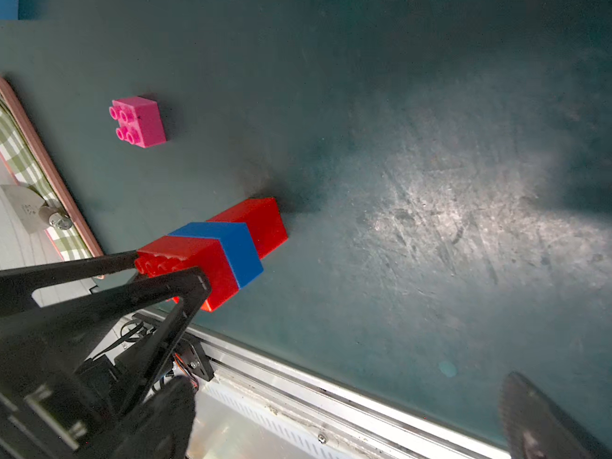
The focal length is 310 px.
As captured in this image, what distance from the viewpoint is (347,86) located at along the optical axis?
157mm

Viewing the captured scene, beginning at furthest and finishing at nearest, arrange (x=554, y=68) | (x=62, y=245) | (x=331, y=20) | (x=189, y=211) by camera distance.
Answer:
1. (x=62, y=245)
2. (x=189, y=211)
3. (x=331, y=20)
4. (x=554, y=68)

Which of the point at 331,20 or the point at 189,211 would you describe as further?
the point at 189,211

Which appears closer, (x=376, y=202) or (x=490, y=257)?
(x=490, y=257)

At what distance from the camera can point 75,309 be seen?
0.14m

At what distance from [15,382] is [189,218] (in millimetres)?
208

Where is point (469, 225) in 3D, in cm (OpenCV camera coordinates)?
(8.0, -0.2, 14.6)

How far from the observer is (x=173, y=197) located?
0.32m

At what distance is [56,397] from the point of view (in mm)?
125

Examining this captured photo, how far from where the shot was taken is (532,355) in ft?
0.50

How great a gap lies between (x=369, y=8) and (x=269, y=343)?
0.920 ft

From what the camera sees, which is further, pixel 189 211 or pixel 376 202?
pixel 189 211

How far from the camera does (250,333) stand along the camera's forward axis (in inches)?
13.44

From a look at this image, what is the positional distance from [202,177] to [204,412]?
1.477 feet

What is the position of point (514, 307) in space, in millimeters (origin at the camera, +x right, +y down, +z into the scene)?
(104, 36, 148)

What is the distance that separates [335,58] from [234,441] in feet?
1.84

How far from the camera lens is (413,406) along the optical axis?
0.23 metres

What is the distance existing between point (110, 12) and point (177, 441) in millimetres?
296

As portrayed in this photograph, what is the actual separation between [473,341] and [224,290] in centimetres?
14.4

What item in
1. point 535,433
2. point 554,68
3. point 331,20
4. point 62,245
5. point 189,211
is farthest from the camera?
point 62,245

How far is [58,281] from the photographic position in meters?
0.19

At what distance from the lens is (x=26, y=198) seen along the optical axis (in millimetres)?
598

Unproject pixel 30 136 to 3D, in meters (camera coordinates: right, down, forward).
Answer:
(-0.388, -0.124, 0.482)
